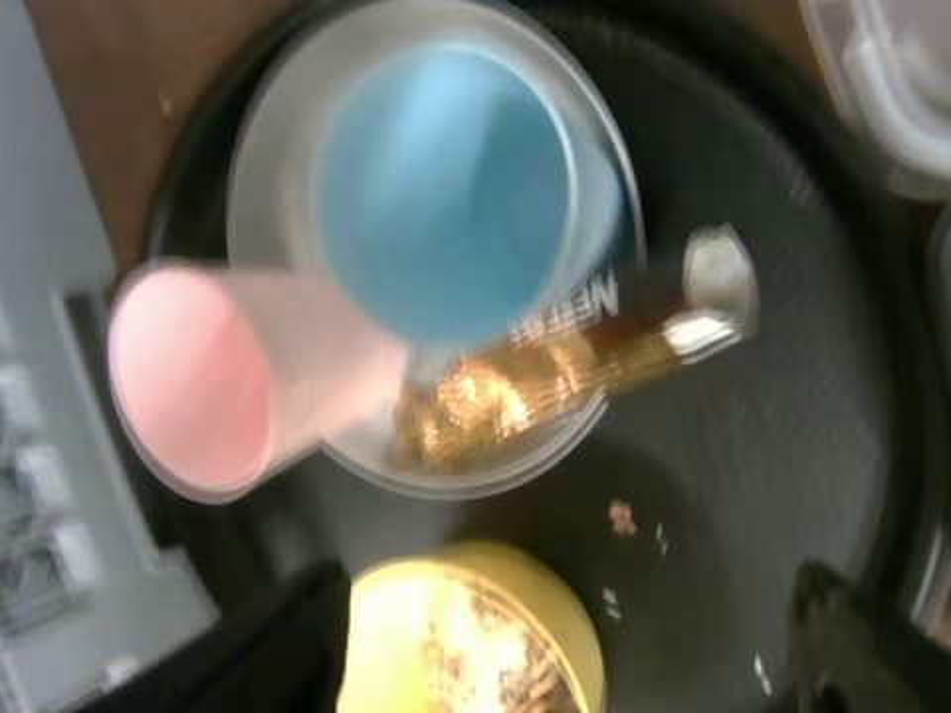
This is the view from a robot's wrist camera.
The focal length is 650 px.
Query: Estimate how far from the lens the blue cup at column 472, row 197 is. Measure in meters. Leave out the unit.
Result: 0.169
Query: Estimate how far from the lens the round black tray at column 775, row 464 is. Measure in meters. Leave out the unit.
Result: 0.230
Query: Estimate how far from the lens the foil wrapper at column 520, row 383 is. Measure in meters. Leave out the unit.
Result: 0.227
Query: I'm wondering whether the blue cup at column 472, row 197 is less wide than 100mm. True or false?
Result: True.
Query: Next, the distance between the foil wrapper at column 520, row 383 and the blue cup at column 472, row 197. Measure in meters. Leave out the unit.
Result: 0.078
